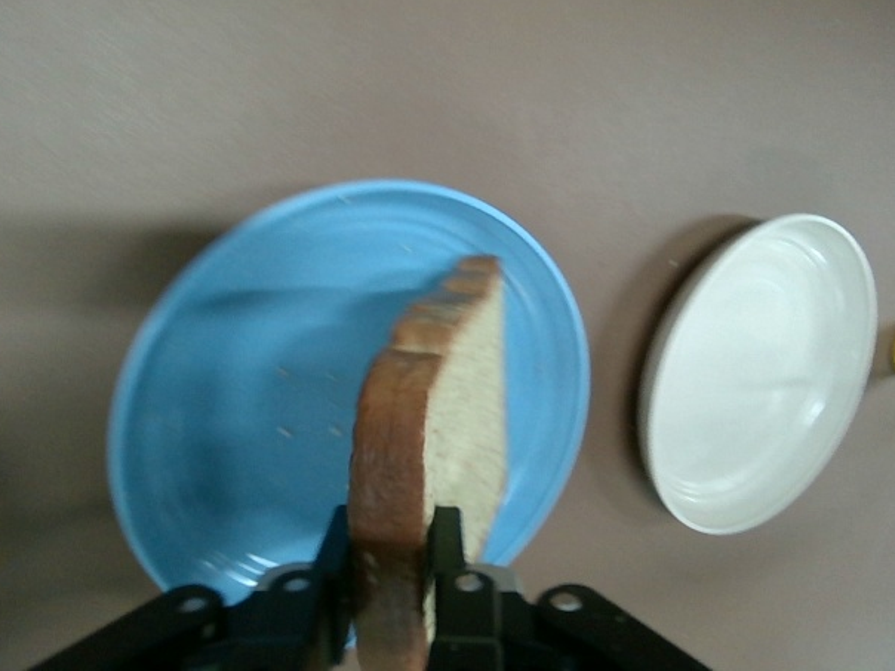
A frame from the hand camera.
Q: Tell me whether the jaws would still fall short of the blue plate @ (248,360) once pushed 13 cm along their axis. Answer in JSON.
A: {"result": false}
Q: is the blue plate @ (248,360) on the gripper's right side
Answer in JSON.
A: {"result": false}
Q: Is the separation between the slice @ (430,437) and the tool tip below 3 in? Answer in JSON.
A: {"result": true}
